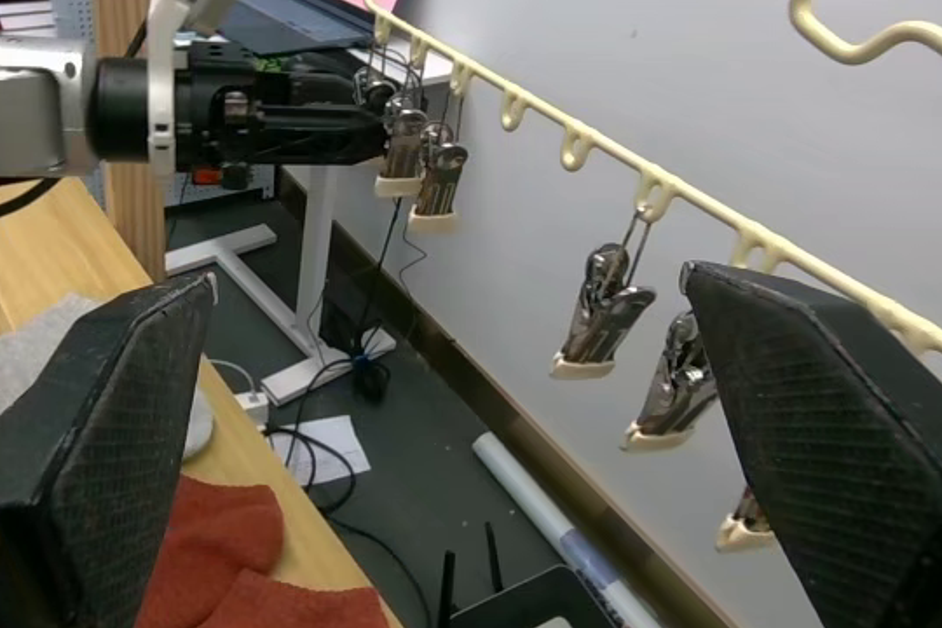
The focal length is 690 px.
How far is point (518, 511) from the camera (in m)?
1.098
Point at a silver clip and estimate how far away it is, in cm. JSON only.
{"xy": [611, 306], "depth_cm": 20.3}
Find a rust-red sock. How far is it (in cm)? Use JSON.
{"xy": [224, 529], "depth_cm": 33.4}
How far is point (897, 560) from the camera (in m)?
0.063
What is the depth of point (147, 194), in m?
0.561
